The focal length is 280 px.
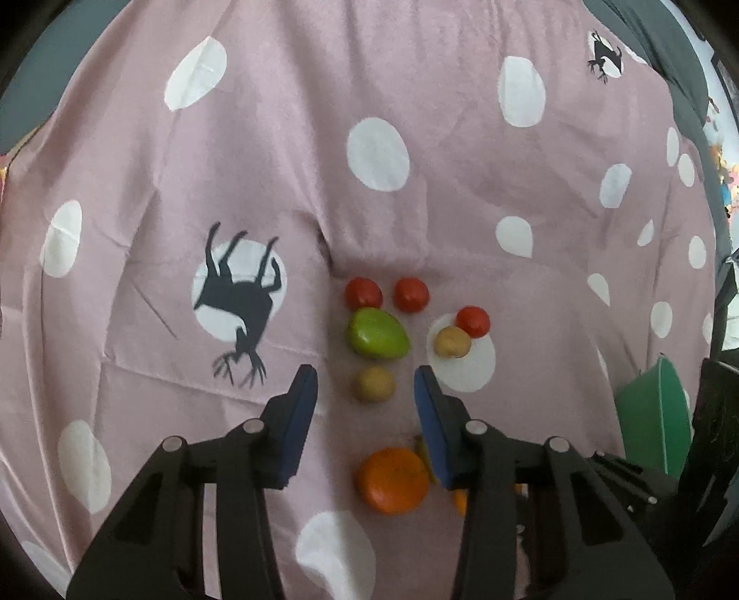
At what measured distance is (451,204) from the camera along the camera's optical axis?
26.5cm

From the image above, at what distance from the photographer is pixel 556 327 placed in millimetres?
254

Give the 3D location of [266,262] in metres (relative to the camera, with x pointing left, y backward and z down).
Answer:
(0.072, -0.188, -0.028)

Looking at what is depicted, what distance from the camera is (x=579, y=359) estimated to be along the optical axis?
0.233 meters

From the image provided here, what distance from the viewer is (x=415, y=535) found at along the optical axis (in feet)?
0.454

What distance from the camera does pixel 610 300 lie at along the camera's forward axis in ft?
1.156

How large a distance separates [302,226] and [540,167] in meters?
0.258

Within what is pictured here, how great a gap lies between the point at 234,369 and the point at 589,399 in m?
0.318

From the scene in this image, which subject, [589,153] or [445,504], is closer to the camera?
[445,504]

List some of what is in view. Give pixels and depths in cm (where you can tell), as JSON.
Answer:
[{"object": "pink dotted cloth", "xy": [277, 162], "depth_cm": 18.3}, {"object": "green mango", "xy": [377, 340], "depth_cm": 18.3}, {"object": "green container", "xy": [651, 425]}]

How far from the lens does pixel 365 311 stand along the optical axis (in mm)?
189

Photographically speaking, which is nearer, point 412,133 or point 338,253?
point 338,253

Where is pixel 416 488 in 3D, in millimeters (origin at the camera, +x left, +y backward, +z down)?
(-26, -132, 103)

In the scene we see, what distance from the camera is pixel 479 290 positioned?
0.257 m

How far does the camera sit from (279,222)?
19.6 cm

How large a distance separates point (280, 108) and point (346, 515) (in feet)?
0.866

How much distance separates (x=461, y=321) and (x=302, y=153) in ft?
0.583

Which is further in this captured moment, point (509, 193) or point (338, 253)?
point (509, 193)
